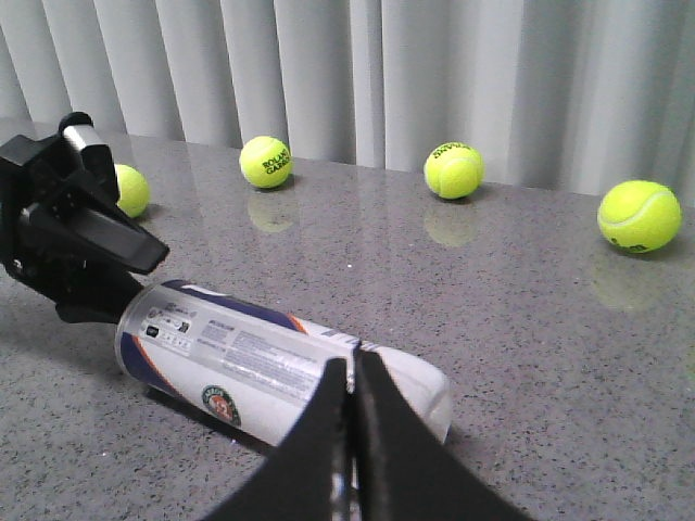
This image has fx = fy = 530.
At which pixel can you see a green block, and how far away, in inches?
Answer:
not in frame
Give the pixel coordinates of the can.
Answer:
[249, 353]
